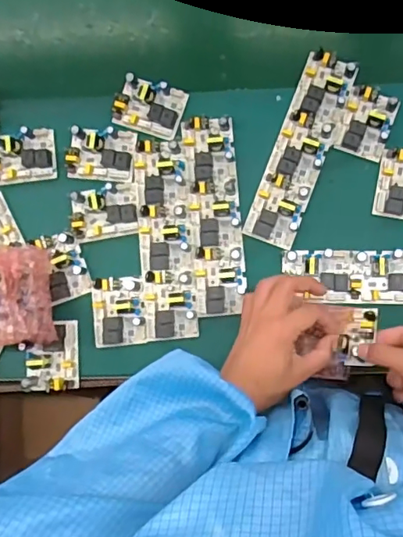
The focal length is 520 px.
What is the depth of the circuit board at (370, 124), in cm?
63.3
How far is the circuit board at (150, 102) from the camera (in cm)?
63.5
